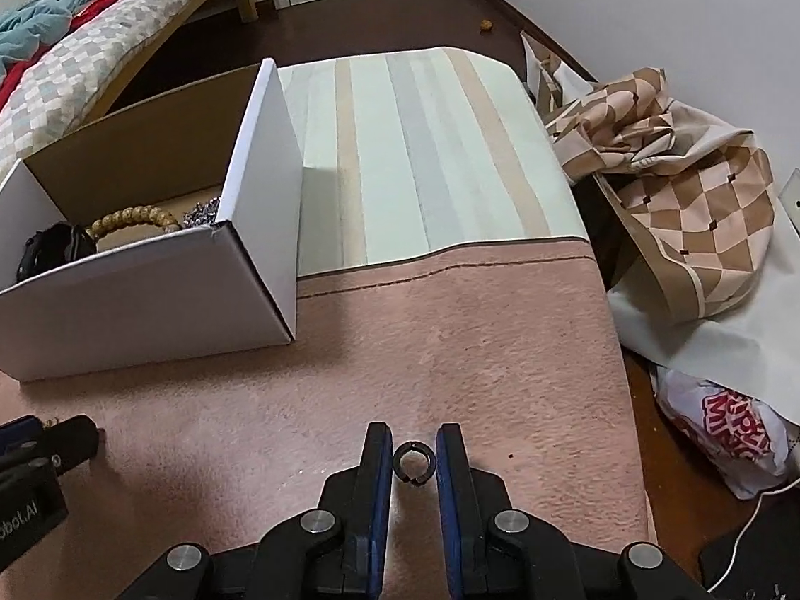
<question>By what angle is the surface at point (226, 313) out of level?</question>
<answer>Approximately 89°</answer>
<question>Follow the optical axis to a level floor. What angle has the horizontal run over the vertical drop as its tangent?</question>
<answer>Approximately 34°</answer>
